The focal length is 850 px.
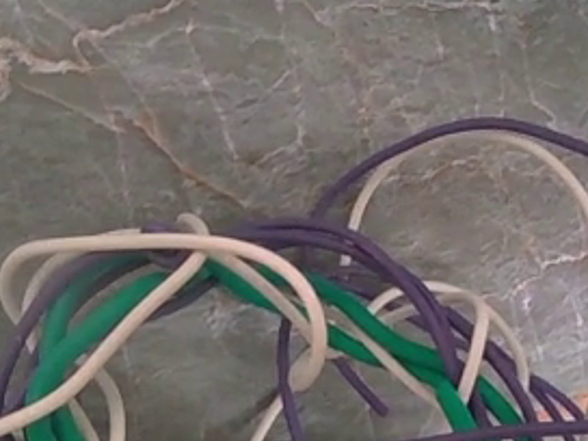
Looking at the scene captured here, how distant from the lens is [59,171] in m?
0.14

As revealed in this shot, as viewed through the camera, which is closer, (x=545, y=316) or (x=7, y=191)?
(x=7, y=191)

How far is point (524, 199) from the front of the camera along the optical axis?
16.8cm

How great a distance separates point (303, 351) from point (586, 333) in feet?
0.21

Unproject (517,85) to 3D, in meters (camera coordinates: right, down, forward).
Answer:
(0.043, -0.026, 0.167)

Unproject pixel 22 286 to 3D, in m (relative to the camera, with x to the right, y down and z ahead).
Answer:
(-0.043, 0.011, 0.138)

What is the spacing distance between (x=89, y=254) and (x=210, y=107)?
35mm

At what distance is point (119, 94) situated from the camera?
14.3 cm

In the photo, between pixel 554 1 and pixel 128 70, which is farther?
pixel 554 1

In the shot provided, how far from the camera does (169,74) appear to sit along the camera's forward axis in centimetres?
14.5

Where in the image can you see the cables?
(321,411)

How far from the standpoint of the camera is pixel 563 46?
0.17 m

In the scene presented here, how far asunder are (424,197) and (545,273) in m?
0.03

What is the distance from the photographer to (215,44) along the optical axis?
0.15 meters

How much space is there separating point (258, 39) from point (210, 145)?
20 mm

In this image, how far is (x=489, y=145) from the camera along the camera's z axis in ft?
0.54

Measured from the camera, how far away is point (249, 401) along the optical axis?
151 mm
